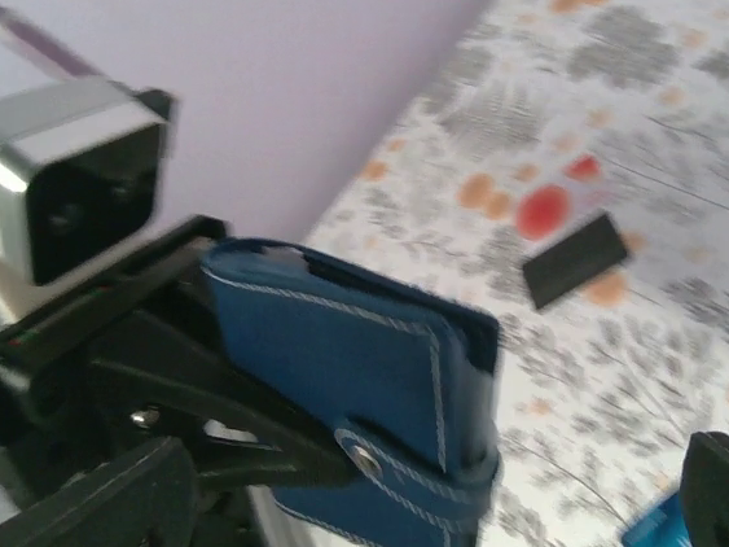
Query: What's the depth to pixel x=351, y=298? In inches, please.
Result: 5.0 inches.
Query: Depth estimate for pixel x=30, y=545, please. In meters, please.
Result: 0.066 meters.
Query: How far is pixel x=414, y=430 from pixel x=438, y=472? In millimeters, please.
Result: 13 millimeters.
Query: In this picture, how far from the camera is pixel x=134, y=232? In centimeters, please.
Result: 17.7 centimeters.
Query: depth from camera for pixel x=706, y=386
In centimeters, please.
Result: 31.1 centimeters.
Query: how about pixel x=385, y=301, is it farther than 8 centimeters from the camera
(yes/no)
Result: Yes.
